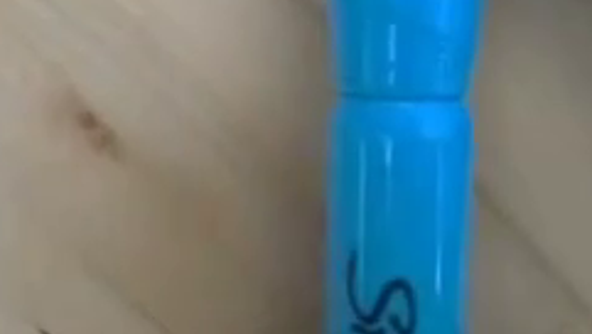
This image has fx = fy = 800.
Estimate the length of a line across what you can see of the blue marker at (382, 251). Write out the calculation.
Physical size ≈ 1.5 cm
Edges: (327, 251), (467, 251)
Apparent size = 467 − 327 = 140 px
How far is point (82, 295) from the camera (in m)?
0.103
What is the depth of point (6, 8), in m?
0.091
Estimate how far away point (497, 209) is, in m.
0.100
